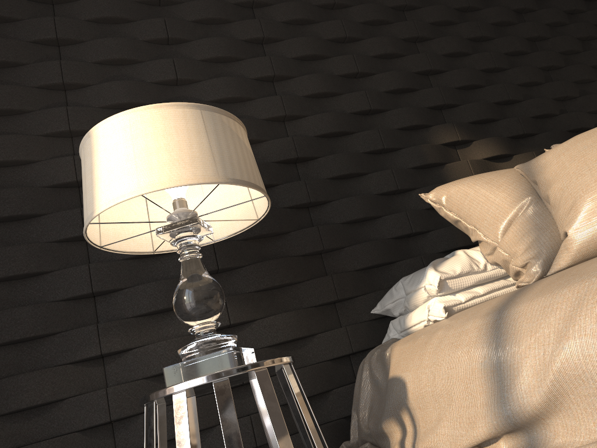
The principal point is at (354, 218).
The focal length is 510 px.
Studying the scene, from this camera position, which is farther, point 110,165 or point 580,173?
point 580,173

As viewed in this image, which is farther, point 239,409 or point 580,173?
point 239,409

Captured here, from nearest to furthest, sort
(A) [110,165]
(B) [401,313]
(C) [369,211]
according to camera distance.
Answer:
(A) [110,165]
(B) [401,313]
(C) [369,211]

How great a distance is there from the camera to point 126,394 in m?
1.57

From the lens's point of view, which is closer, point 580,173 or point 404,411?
point 580,173

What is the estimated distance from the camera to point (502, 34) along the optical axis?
2847 millimetres

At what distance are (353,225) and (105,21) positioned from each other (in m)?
1.28

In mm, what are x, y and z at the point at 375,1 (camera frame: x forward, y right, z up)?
(2604, 104, 1103)

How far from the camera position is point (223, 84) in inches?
82.0

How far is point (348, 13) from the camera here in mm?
2506

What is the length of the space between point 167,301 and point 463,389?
1037 mm

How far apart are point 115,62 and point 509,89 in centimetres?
185

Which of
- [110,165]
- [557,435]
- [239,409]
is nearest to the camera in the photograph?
[557,435]

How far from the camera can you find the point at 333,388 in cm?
180

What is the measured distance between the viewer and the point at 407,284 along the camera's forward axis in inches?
68.4

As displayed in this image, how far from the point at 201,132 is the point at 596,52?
2.65 meters

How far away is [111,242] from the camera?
1396 mm

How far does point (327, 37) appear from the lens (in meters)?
2.39

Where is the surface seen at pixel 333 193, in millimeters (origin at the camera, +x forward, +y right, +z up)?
(2094, -86, 104)

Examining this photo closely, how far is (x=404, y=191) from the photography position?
7.29 feet

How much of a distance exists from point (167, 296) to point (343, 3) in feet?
5.32

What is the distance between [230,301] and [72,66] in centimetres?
106

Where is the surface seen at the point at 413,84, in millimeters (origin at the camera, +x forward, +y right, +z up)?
(2442, 278, 638)
